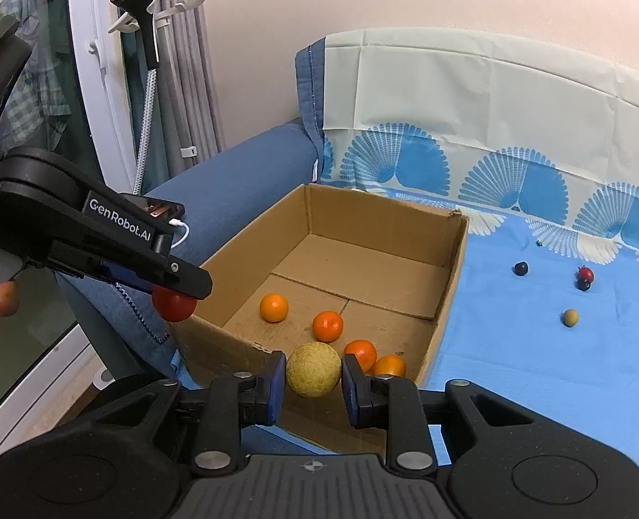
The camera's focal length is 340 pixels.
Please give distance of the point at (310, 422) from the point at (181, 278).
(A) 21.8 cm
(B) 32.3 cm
A
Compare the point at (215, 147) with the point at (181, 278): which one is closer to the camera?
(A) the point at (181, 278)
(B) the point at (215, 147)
A
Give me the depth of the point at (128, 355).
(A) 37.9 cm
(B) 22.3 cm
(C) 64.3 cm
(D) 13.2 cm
A
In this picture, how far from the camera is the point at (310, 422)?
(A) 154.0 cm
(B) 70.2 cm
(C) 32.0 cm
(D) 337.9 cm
C
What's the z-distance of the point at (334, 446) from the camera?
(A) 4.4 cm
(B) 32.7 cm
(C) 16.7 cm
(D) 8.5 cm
B
